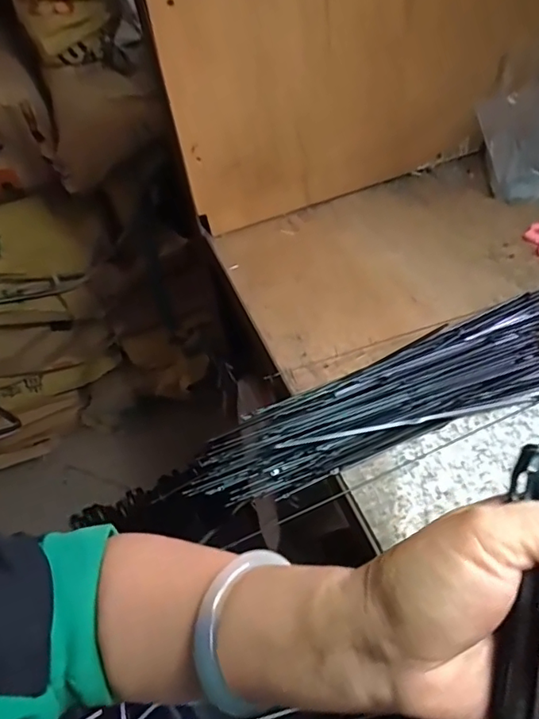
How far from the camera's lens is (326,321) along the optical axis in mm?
547

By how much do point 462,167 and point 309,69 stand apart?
0.832ft

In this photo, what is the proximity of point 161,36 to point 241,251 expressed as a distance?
232 millimetres

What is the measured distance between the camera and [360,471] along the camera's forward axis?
394 mm

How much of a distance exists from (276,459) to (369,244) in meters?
0.31

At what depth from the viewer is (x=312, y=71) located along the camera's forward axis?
0.58 m

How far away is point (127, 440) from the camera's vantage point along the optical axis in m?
1.42

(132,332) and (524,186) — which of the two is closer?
(524,186)

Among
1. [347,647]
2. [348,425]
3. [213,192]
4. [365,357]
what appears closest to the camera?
[347,647]

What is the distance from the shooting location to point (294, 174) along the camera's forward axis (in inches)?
25.61

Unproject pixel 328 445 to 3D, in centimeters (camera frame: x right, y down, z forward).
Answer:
(4.6, 6.7, 39.9)

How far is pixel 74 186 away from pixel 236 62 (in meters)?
0.44

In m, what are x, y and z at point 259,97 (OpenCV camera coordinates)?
(-0.009, -0.274, 0.567)

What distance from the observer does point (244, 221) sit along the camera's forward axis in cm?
65.8

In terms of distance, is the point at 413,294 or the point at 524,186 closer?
the point at 413,294

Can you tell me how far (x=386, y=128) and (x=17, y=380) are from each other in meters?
1.05

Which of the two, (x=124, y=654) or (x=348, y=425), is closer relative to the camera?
(x=124, y=654)

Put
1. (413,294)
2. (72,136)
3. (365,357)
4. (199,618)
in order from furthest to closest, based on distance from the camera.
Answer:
(72,136), (413,294), (365,357), (199,618)

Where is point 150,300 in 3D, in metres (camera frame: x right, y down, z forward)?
(-0.271, -0.134, 1.235)

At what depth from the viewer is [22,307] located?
3.712 ft

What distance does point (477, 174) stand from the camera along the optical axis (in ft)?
2.26

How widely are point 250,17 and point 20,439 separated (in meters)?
1.25

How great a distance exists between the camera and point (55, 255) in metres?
1.08
